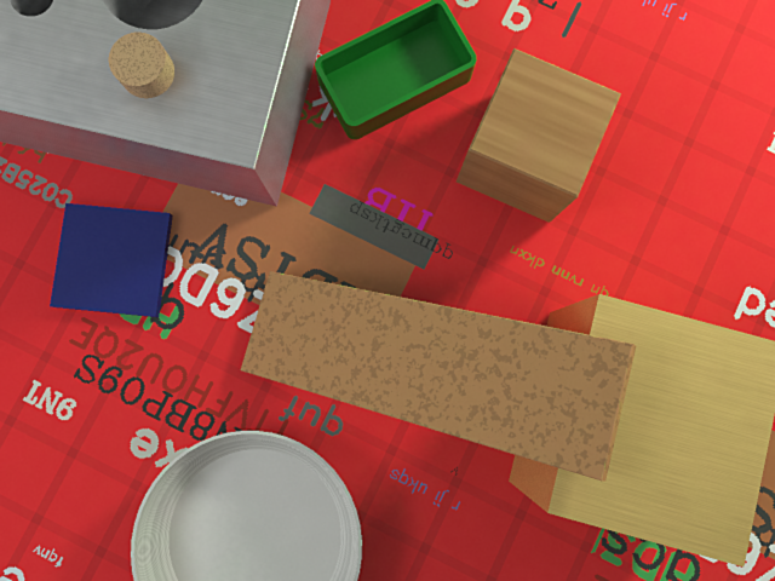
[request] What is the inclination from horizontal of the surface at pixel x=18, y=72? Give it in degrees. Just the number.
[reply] 0
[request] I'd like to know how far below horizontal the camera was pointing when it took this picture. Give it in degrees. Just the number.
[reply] 83
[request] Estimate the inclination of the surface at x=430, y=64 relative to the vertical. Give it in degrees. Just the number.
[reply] 90
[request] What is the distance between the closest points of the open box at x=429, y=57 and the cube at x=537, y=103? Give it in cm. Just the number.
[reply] 1.7
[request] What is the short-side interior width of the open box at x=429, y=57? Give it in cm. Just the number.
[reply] 3.9
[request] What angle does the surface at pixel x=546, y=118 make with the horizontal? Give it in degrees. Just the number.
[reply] 0
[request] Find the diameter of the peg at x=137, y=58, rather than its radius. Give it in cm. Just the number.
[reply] 2.6
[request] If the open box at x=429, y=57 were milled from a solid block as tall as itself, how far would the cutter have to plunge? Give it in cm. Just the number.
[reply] 2.0
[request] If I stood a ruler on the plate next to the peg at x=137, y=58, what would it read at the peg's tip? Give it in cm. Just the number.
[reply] 1.4
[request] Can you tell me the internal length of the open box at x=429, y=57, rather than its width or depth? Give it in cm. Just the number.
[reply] 7.6
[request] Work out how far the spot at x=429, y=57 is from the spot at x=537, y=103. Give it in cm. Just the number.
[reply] 8.9
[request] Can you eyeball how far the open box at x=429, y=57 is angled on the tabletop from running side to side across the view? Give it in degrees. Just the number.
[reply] 28
